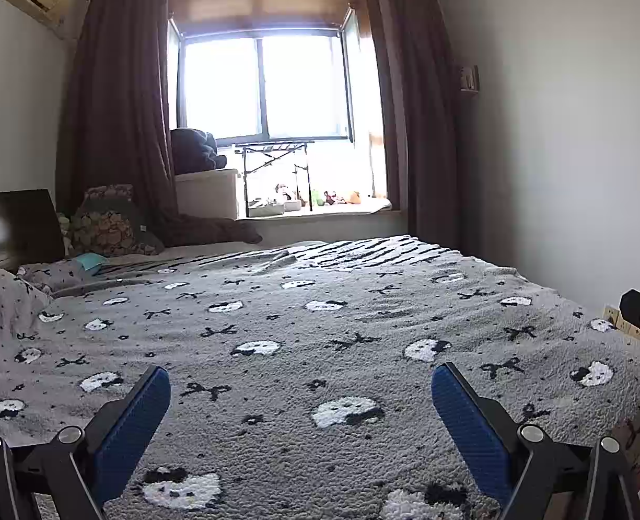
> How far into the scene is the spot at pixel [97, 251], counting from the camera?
4.8 feet
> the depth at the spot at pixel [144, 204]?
5.3 feet
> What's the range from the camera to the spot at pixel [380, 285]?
2.9 feet
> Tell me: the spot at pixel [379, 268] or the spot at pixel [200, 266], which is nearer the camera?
the spot at pixel [379, 268]
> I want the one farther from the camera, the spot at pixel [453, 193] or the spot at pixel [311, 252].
the spot at pixel [453, 193]
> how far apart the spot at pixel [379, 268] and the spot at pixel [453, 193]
3.7 feet
